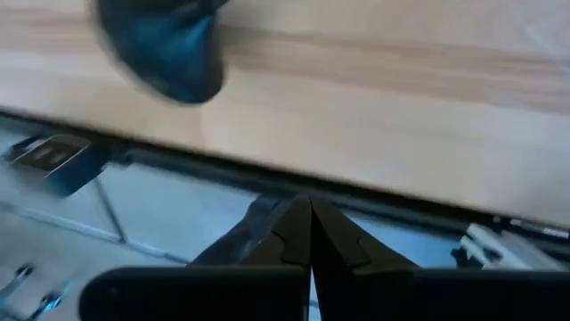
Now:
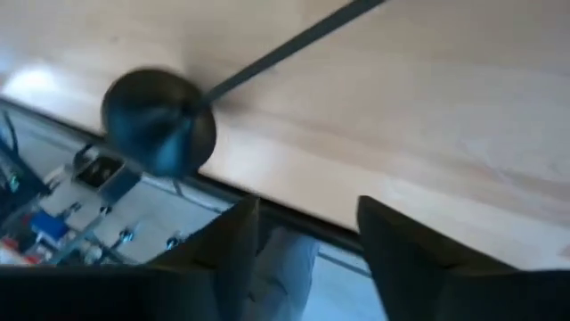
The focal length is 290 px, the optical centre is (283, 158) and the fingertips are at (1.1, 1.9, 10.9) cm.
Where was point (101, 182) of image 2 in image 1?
[52, 166]
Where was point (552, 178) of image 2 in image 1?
out of view
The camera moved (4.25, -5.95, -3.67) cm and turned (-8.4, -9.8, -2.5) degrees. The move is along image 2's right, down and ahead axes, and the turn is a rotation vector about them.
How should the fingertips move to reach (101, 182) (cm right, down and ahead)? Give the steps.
Same point in image 1: (52, 166)
Lens distortion: small
Corrected for the turn = (52, 166) rotated by (8.4, 9.8, 2.5) degrees = (123, 117)
Parallax in y = 117 - 182 = -65 px
Pixels from centre = 117 - 158 = -41 px
Depth = (focal length · move down - pixels from centre · move ahead) / parallax = (290 · (-5.95) - (-41) · (-3.67)) / (-65) = (-1725.5 - 150.47) / (-65) = -1875.97 / (-65) = 28.9 cm
Right of the camera ≈ -18.4 cm
Down from the camera ≈ 2.4 cm
From the fingertips = (right, down, depth) - fingertips = (-18.4, 2.4, 28.9) - (1.1, 1.9, 10.9) = (-19.5, 0.5, 18.0) cm
Between the fingers? no
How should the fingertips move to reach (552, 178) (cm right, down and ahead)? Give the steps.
Same point in image 1: out of view, so can't triangulate
Estimated depth ≈ 12.3 cm
Right of the camera = (x - centre x) · depth / focal length = (552 - 283) · 12.3 / 290 = 11.4 cm
Down from the camera = (y - centre y) · depth / focal length = (178 - 158) · 12.3 / 290 = 0.8 cm
From the fingertips = (right, down, depth) - fingertips = (11.4, 0.8, 12.3) - (1.1, 1.9, 10.9) = (10.3, -1.1, 1.4) cm
Between the fingers? no
